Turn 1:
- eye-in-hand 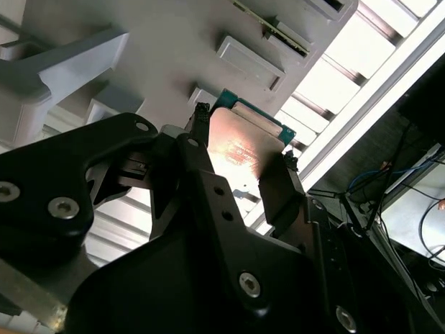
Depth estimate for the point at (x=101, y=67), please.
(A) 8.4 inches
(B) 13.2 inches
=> A
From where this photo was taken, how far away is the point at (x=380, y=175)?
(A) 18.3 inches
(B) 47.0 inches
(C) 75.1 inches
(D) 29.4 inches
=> B
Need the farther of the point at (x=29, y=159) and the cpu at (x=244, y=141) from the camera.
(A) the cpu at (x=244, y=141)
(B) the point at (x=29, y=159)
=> A
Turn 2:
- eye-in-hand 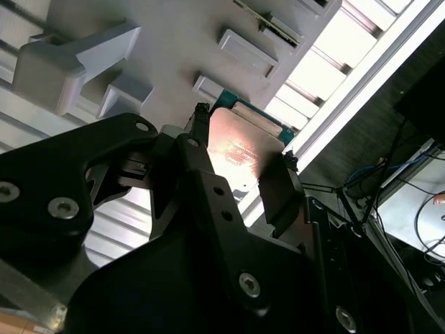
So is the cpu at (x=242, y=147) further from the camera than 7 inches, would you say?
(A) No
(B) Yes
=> A
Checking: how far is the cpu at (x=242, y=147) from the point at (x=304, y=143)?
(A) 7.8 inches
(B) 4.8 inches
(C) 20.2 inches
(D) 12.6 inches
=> A
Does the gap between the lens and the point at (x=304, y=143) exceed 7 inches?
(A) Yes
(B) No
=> A
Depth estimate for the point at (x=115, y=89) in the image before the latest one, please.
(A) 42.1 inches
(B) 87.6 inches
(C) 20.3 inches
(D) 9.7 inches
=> D
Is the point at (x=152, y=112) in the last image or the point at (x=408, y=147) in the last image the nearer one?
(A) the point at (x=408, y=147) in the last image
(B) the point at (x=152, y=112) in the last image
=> B
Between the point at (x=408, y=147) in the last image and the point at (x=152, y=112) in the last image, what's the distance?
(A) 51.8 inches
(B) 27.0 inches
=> A
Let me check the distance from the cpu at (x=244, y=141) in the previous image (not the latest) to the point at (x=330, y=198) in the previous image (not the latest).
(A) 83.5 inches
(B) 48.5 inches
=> B
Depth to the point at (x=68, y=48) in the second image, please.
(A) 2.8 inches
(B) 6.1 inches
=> B
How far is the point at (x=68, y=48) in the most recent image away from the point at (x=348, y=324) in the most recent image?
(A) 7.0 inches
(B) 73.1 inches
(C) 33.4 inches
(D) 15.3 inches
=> A
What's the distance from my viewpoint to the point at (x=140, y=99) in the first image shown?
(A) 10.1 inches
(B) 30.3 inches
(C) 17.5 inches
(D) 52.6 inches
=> A
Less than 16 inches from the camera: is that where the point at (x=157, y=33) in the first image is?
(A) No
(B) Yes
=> B
